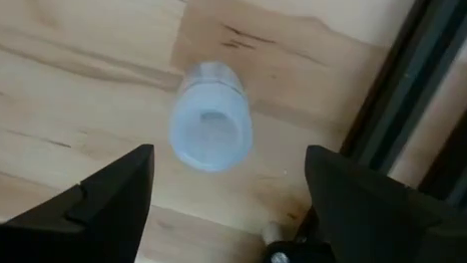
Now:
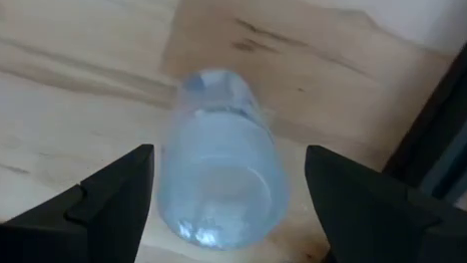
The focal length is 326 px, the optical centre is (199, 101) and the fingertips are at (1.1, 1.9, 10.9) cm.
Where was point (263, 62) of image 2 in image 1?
[245, 56]
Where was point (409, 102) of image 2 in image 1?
[358, 86]
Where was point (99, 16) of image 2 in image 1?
[126, 25]
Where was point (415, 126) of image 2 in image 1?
[364, 105]
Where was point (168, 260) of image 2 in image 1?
[178, 219]
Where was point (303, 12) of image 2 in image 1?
[272, 19]
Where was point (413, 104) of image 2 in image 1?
[362, 88]
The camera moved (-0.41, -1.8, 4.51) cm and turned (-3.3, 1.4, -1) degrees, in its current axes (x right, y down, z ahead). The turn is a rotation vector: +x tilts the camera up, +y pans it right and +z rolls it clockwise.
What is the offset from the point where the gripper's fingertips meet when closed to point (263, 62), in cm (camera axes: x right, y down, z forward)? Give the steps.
Same point in image 1: (245, 56)
Lens distortion: small
Without the rotation = (245, 56) rotated by (3.3, -1.4, 1) degrees = (238, 38)
Shift in x = 238 − 263 = -25 px
Pixels from centre = 238 − 199 = 39 px
Depth = (focal length × move right − pixels from centre × move ahead) / shift = (326 × (-0.41) − 39 × 4.51) / (-25) = (-133.66 − 175.89) / (-25) = -309.55 / (-25) = 12.4 cm
Right of the camera = (x − centre x) × depth / focal length = (263 − 199) × 12.4 / 326 = 2.4 cm
Down from the camera = (y − centre y) × depth / focal length = (62 − 101) × 12.4 / 326 = -1.5 cm
From the fingertips = (right, down, depth) − fingertips = (2.4, -1.5, 12.4) − (1.1, 1.9, 10.9) = (1.3, -3.4, 1.5) cm
If I closed now, would that point be between the fingertips? no
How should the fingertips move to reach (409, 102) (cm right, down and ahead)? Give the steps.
Same point in image 1: (358, 86)
Lens distortion: small
Without the rotation = (358, 86) rotated by (3.3, -1.4, 1) degrees = (349, 70)
Shift in x = 349 − 409 = -60 px
Pixels from centre = 349 − 199 = 150 px
Depth = (focal length × move right − pixels from centre × move ahead) / shift = (326 × (-0.41) − 150 × 4.51) / (-60) = (-133.66 − 676.5) / (-60) = -810.16 / (-60) = 13.5 cm
Right of the camera = (x − centre x) × depth / focal length = (409 − 199) × 13.5 / 326 = 8.7 cm
Down from the camera = (y − centre y) × depth / focal length = (102 − 101) × 13.5 / 326 = 0.0 cm
From the fingertips = (right, down, depth) − fingertips = (8.7, 0.0, 13.5) − (1.1, 1.9, 10.9) = (7.6, -1.9, 2.6) cm
If I closed now, would that point be between the fingertips? no
